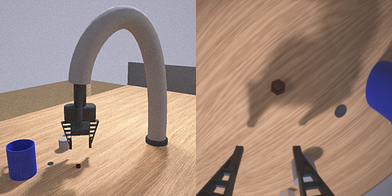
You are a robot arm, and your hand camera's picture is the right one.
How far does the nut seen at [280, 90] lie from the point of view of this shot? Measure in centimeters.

Roughly 14.4 centimeters.

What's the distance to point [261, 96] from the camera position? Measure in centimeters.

Somewhere near 14.8 centimeters.

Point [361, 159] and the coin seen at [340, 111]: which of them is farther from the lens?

Point [361, 159] lies farther out.

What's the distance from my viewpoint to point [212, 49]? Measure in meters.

Maybe 0.116 meters.

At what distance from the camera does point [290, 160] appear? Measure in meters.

Around 0.198 meters.

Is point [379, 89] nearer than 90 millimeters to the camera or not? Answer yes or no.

no

